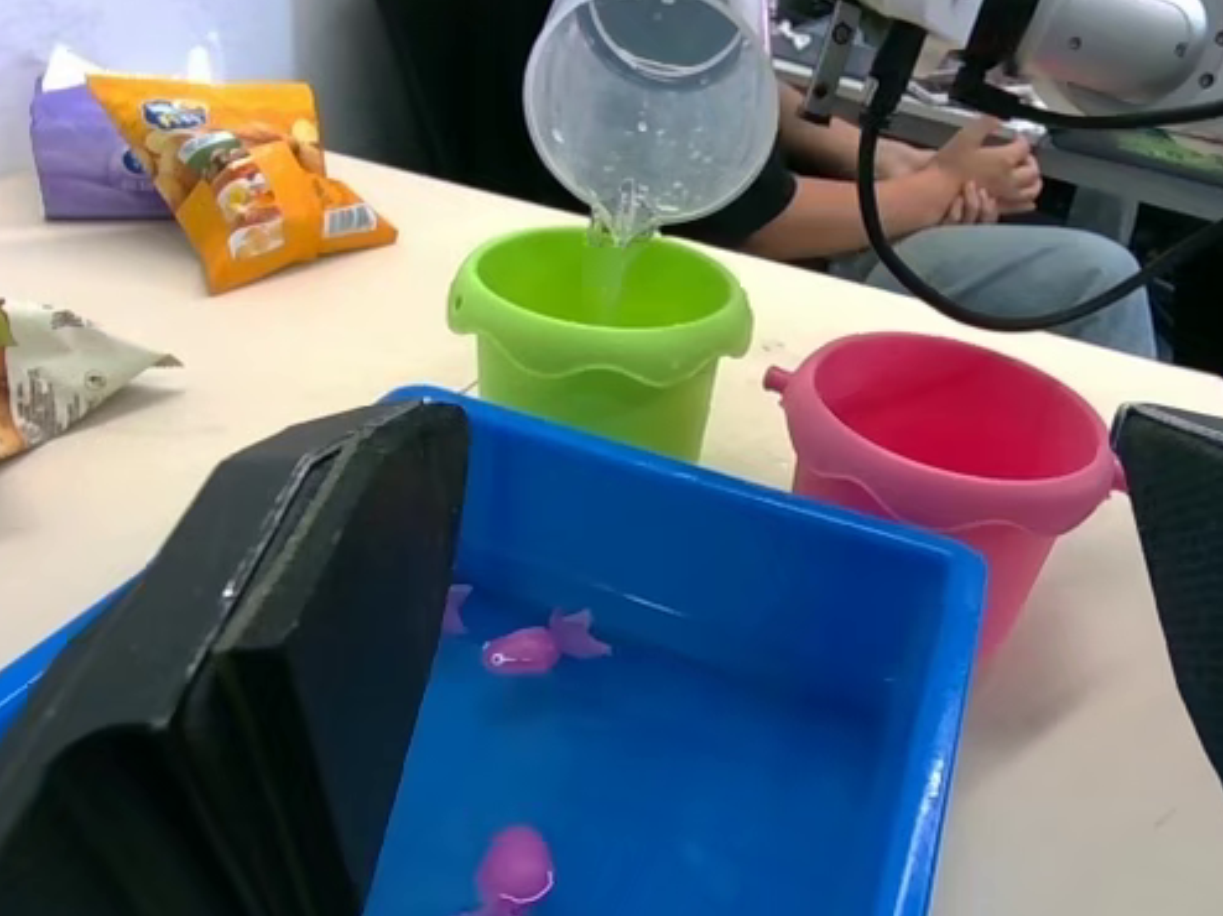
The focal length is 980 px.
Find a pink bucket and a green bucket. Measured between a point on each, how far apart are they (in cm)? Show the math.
Pink bucket: pixel (934, 434), depth ≈ 38.2 cm
Green bucket: pixel (622, 372), depth ≈ 33.2 cm
Offset in the image plane ≈ 11.8 cm
Depth offset = 38.2 - 33.2 = 5.0 cm
Total distance = sqrt(offset in the image plane^2 + depth offset^2) = sqrt(11.8^2 + 5.0^2) = 12.8 cm
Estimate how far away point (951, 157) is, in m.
0.999
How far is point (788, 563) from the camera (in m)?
0.288
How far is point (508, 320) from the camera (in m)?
0.334
